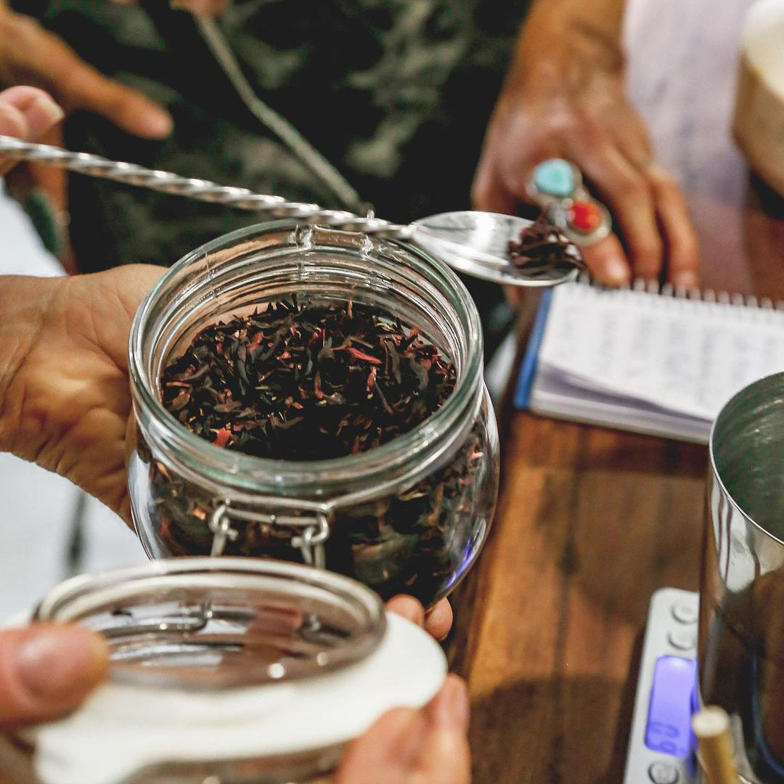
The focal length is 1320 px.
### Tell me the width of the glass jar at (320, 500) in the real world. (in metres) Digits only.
0.118

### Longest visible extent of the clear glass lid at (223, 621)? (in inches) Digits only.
3.5

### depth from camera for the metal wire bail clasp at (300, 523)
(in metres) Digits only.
0.361

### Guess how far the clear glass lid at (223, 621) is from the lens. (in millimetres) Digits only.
347

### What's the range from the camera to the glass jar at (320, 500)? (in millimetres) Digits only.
360

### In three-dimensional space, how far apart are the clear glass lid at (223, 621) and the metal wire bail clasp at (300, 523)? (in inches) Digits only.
1.3

